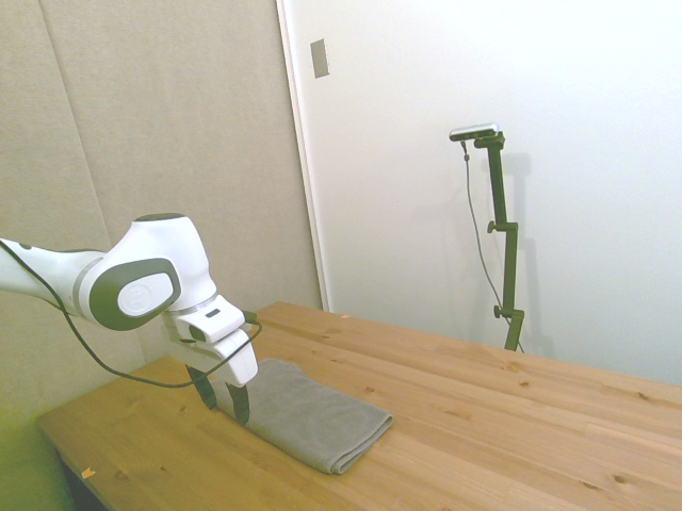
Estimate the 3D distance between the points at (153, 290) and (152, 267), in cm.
2.8
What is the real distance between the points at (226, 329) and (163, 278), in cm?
11.1
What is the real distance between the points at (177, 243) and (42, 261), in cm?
16.8
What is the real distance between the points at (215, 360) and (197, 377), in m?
0.111
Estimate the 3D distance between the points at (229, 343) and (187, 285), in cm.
10.0
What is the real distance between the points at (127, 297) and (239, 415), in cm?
27.0
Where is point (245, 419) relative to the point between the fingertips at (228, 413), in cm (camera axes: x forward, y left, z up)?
-3.2, -3.6, 0.2
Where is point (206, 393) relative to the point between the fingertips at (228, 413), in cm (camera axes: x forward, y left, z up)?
1.1, 4.1, 3.1
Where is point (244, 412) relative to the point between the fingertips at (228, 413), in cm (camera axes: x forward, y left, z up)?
-3.8, -3.6, 1.6
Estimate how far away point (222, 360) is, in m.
0.610
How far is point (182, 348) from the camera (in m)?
0.679
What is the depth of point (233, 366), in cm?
59.1
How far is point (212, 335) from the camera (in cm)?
57.5
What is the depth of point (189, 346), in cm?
66.5
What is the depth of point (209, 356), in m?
0.630
